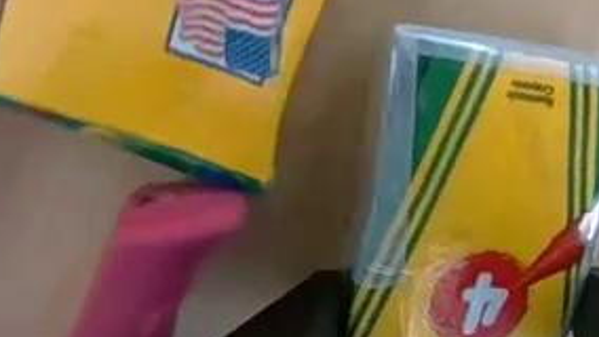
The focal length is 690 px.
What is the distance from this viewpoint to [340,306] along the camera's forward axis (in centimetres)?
9.8

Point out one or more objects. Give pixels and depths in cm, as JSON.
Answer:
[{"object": "yellow-green crayon box", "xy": [479, 230], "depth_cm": 8.7}]

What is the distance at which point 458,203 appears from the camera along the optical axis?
0.282 feet

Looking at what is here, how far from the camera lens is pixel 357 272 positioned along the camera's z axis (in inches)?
3.59

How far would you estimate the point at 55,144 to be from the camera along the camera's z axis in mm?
104

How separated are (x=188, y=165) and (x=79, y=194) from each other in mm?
27

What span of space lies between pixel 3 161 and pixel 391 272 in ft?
0.19

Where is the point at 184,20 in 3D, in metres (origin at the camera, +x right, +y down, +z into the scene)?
(-0.013, -0.017, 0.081)

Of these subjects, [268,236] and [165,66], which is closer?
[165,66]

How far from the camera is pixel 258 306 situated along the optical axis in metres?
0.11

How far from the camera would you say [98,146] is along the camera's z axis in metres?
0.10

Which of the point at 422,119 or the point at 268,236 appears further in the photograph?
the point at 268,236

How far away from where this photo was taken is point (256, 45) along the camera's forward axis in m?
0.08

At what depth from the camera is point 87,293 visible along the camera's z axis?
0.364 ft

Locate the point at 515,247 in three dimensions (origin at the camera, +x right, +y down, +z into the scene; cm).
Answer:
(2.9, 1.0, 8.8)

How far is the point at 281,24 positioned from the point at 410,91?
1.7 centimetres
